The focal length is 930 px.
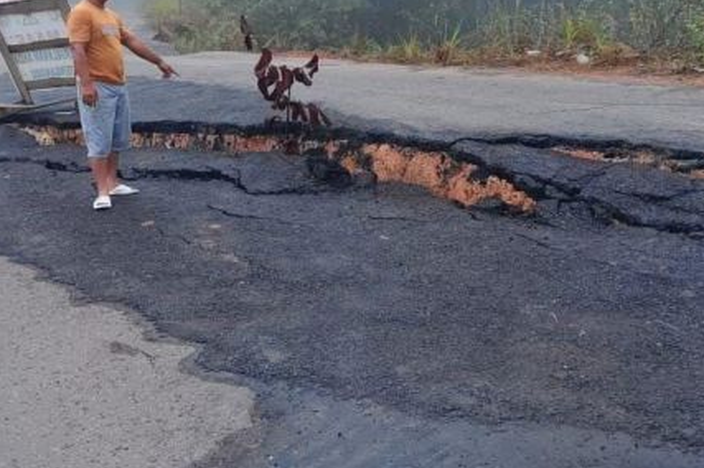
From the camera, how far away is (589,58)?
969 cm

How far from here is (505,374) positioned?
11.9 feet

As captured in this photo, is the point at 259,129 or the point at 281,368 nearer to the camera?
the point at 281,368

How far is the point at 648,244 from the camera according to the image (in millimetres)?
4794

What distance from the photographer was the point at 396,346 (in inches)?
153

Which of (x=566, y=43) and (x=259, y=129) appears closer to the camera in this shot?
(x=259, y=129)

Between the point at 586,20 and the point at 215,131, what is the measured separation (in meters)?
5.11

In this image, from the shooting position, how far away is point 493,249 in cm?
484

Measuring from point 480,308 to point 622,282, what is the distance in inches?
27.6

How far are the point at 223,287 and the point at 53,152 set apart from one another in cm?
328

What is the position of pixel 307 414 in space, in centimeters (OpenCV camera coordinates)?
(-16, 65, 341)

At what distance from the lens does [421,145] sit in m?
6.31

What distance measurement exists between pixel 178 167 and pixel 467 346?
10.9ft

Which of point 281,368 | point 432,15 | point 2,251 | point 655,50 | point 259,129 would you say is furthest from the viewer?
point 432,15

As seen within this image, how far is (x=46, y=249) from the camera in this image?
206 inches

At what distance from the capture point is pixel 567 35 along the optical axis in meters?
10.3

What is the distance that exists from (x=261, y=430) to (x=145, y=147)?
4363 millimetres

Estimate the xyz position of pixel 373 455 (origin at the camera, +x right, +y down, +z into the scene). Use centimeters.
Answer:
(7, 73, 315)

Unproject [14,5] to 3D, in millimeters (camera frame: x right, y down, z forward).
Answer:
(-2969, -2003, 7948)

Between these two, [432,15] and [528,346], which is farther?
[432,15]

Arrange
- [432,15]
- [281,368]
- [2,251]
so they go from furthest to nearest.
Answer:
[432,15], [2,251], [281,368]

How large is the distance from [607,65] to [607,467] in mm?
7099

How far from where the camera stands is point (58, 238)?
539 centimetres
